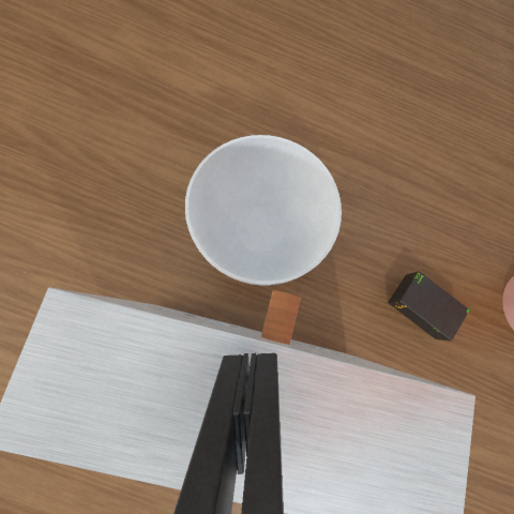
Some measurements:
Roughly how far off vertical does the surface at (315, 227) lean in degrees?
33°.
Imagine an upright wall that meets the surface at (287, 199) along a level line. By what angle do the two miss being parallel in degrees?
48°.
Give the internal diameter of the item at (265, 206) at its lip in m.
0.137m.
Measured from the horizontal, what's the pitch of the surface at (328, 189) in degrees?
84°.
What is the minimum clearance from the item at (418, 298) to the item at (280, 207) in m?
0.102m.
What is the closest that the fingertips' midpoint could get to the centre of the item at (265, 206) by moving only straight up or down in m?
0.122m.
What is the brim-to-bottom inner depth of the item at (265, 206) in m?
0.074m.
